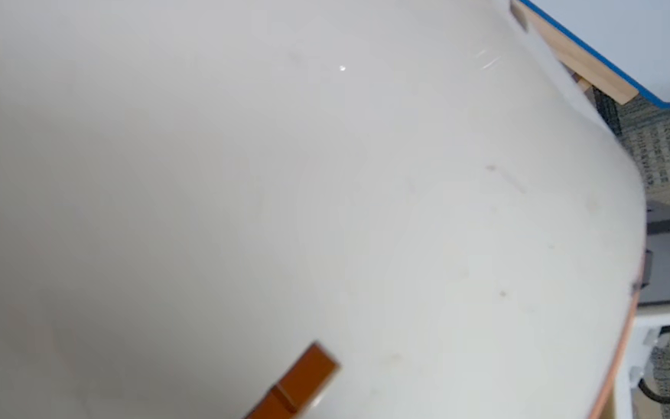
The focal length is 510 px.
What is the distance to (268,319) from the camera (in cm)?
8.2

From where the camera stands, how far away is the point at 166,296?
75 mm

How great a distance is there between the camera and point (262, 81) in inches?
3.29

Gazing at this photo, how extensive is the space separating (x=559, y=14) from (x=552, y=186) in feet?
1.33

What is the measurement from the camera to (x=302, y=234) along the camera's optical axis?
0.09 metres

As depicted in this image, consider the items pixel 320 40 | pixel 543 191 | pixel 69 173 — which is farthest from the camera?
pixel 543 191

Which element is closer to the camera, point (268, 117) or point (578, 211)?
point (268, 117)

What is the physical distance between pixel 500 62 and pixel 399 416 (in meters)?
0.07

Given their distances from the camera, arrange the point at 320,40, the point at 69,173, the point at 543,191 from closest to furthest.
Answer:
the point at 69,173 → the point at 320,40 → the point at 543,191

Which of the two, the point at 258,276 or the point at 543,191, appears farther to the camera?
the point at 543,191

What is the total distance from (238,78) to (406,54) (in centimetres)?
3.3

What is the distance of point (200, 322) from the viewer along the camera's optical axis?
7.7 cm

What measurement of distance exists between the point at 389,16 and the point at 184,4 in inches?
1.48

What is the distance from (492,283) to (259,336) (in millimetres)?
47

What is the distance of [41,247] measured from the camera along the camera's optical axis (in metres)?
0.07

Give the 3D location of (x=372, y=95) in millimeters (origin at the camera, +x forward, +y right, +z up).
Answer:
(94, 5, 17)

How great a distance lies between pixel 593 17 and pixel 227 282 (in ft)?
1.59

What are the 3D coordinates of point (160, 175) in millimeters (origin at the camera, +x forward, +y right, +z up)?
(75, -26, 5)

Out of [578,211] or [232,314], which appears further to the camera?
[578,211]

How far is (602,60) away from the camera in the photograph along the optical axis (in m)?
0.51

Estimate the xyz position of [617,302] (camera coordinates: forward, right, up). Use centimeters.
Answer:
(12.1, 5.7, -1.9)

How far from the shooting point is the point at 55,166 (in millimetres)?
69

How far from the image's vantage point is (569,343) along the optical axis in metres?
0.11
